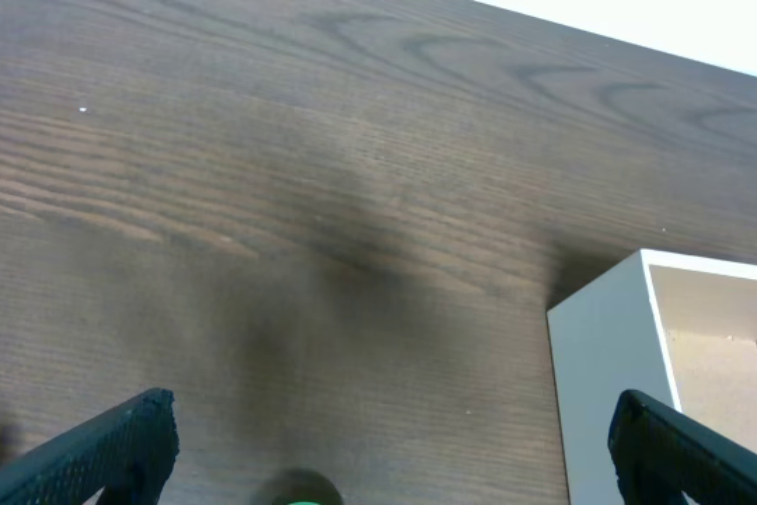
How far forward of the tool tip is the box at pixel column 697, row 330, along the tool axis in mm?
I'd say 214 mm.
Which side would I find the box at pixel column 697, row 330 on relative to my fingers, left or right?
Looks like right.
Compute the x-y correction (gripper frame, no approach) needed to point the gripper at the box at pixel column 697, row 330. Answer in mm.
The gripper should go 236 mm to the right and 132 mm down.
